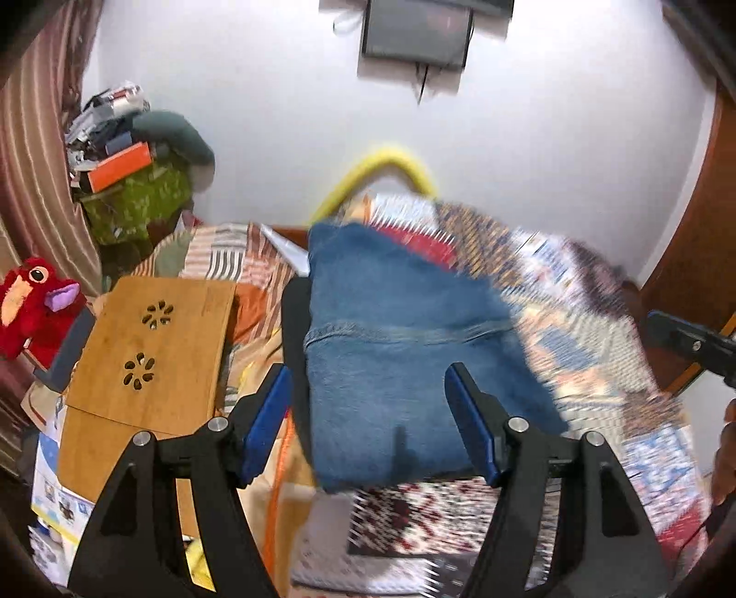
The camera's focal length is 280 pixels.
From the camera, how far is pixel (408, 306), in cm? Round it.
Approximately 29 centimeters.

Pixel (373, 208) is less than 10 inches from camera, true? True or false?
false

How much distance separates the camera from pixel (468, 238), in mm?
It's about 530 millimeters away.

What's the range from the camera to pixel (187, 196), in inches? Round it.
I'd say 44 inches.

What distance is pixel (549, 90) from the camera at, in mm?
Pixel (549, 90) sits about 790 millimeters away.

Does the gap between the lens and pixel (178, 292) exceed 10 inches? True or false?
true

